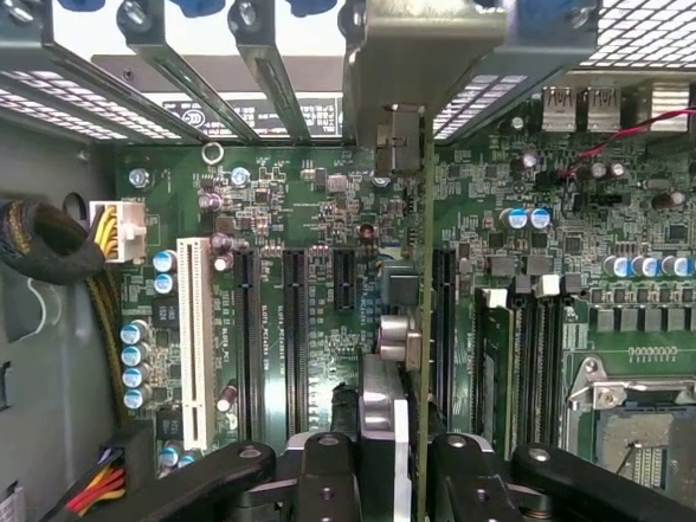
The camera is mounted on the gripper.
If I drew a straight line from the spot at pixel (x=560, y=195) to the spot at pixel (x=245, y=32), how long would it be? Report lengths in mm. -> Around 155 mm
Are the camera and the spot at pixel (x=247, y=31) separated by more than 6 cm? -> Yes
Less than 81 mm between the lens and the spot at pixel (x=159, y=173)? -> No
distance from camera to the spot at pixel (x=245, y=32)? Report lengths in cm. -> Around 8.6 cm
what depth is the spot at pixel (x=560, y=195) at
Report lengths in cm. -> Around 19.5 cm
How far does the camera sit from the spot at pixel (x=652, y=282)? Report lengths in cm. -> Around 19.9 cm
